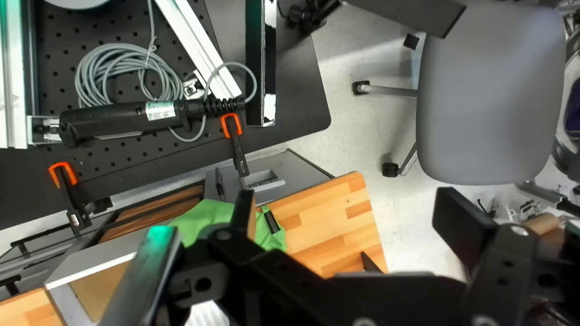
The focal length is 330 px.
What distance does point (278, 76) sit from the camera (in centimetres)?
57.3

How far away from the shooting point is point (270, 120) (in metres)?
0.57

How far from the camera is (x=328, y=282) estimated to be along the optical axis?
0.08 m

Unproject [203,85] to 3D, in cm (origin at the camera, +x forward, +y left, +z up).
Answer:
(52.9, 13.8, 12.6)

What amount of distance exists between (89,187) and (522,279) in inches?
23.68

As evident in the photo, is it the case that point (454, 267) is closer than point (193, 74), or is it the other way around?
point (193, 74)

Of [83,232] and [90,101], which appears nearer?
[90,101]

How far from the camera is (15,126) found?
0.48 m

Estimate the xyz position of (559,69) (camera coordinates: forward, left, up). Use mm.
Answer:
(904, -729, 259)

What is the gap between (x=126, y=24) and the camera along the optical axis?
50.7 centimetres

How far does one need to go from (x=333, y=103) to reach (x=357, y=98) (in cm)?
10.2

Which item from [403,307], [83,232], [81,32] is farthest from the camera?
[83,232]

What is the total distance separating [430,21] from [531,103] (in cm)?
79.4

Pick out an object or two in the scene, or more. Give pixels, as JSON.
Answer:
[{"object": "towel", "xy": [202, 219]}]

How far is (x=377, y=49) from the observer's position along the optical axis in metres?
1.31

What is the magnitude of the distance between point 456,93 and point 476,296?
0.89m

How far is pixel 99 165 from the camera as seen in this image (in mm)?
538

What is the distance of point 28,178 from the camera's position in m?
0.52
